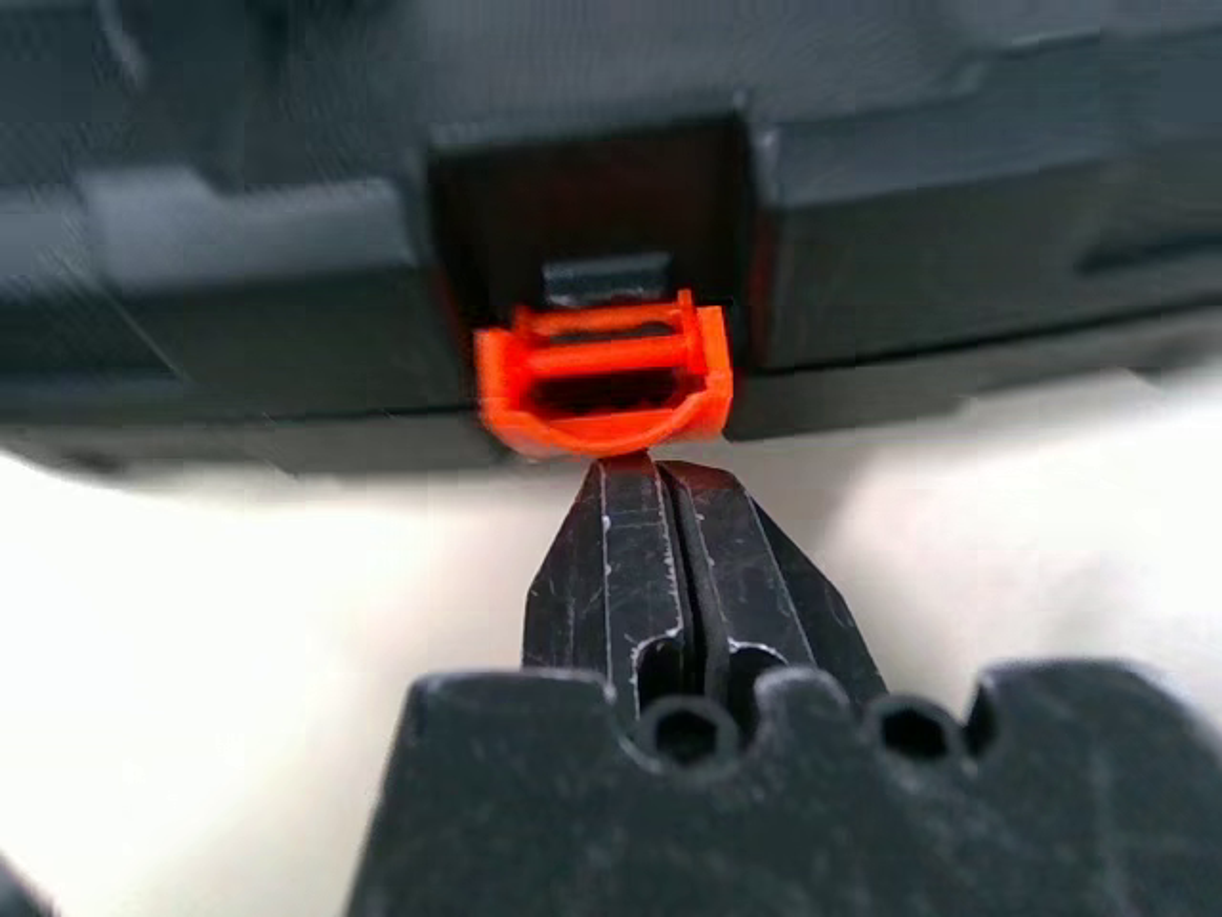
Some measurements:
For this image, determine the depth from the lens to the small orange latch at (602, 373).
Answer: 8.2cm
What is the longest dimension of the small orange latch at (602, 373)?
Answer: 2.6cm
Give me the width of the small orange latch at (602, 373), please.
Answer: 1.6cm
